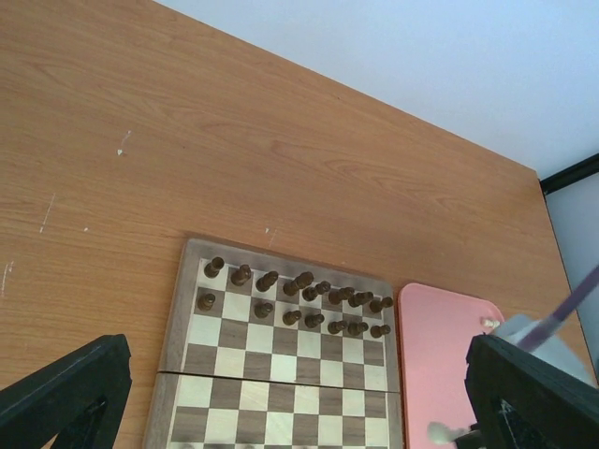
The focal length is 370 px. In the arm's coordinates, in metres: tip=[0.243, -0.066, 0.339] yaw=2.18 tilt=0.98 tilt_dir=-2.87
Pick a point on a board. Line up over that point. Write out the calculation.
Board: at (244, 378)
Where the gripper would land: (154, 395)
Offset right in the image ≈ 0.087 m
Offset up in the image ≈ 0.018 m
Image right, in the arm's axes = (cos(yaw), sin(yaw)) = (cos(2.18), sin(2.18)) = (-0.572, 0.820)
Image up, in the arm's axes = (-sin(yaw), cos(yaw)) = (-0.820, -0.572)
Move = offset right * image right + offset up * image up = 0.087 * (-0.572, 0.820) + 0.018 * (-0.820, -0.572) = (-0.065, 0.061) m
Goal = tip + move = (0.243, -0.066) + (-0.065, 0.061) = (0.178, -0.005) m
Distance to move = sqrt((-0.065)^2 + 0.061^2) = 0.089 m
Lined up before moving (within 0.02 m)? 0.089 >= 0.02, so no
